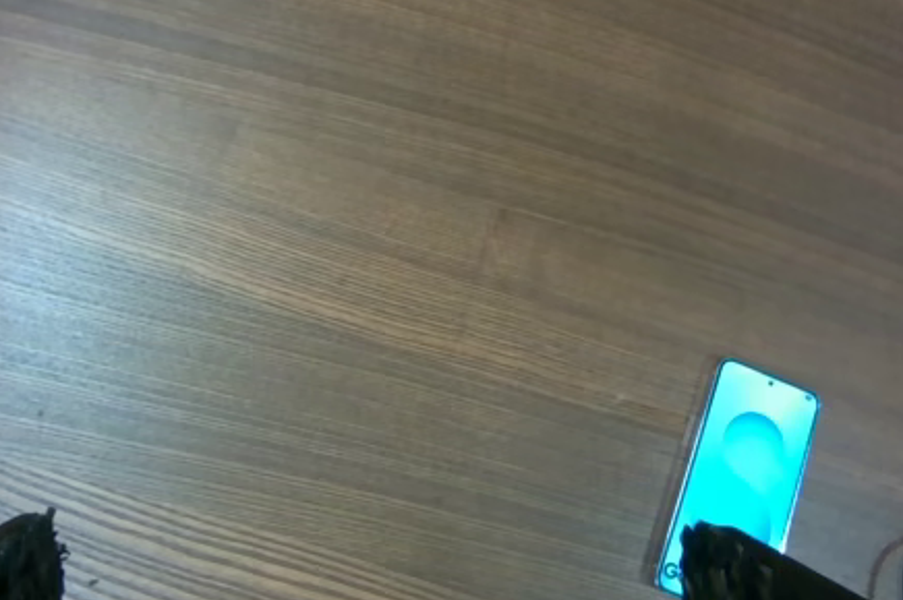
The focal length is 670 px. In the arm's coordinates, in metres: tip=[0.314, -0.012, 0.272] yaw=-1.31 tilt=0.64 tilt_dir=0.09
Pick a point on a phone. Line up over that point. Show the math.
Phone: pixel (761, 412)
Where the gripper would land: (318, 464)
Offset right in the image ≈ 0.271 m
Offset up in the image ≈ 0.032 m
Image right, in the arm's axes = (cos(yaw), sin(yaw)) = (cos(-1.31), sin(-1.31)) = (0.258, -0.966)
Image up, in the arm's axes = (-sin(yaw), cos(yaw)) = (0.966, 0.258)
Move = offset right × image right + offset up × image up = 0.271 × (0.258, -0.966) + 0.032 × (0.966, 0.258) = (0.101, -0.254) m
Goal = tip + move = (0.314, -0.012) + (0.101, -0.254) = (0.415, -0.266) m
Length of the move = √(0.101² + (-0.254)²) = 0.273 m
Lined up before the move (within 0.02 m)? 0.273 ≥ 0.02, so no
